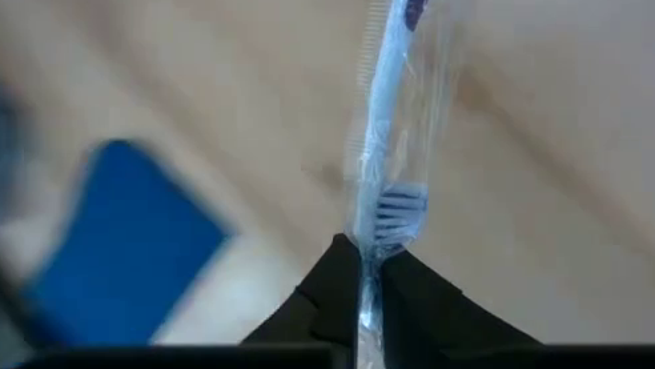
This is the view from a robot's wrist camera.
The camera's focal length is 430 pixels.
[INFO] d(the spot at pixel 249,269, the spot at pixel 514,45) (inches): 6.3
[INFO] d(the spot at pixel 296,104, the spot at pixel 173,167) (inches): 3.2
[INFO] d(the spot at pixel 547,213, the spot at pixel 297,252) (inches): 4.3
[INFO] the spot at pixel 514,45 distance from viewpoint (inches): 5.7
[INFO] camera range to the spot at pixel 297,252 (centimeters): 20.8
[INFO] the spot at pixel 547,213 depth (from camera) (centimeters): 15.6
